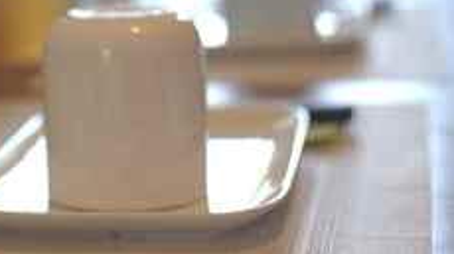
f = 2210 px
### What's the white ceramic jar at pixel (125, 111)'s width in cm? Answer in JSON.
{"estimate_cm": 7.9}

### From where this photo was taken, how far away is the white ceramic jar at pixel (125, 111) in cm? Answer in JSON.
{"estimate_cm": 110.0}

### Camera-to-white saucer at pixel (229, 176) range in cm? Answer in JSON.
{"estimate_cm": 117.9}

